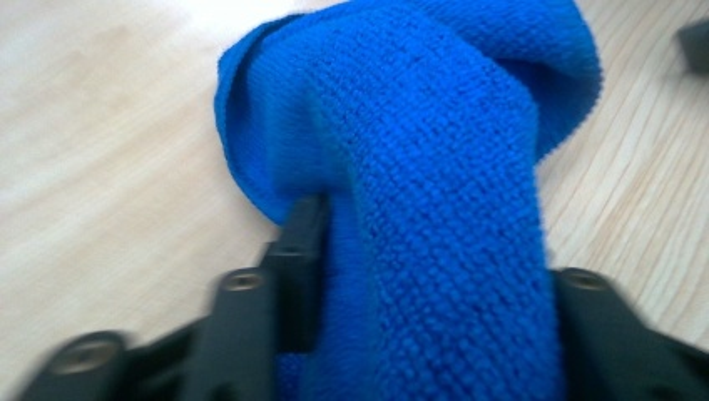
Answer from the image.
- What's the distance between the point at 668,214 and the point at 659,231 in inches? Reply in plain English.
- About 0.3 in, straight-line.
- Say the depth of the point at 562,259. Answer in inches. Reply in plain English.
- About 4.7 in from the camera.
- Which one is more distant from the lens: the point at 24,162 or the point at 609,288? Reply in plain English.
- The point at 24,162 is the farther one.
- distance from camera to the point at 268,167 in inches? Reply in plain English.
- I'd say 4.2 in.
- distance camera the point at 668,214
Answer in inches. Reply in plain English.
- It's about 4.9 in away.
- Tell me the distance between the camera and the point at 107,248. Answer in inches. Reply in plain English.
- Its depth is about 5.2 in.
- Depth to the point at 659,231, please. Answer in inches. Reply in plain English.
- Its depth is about 4.8 in.
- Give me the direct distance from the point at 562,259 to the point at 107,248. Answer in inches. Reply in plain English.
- Around 6.3 in, point to point.
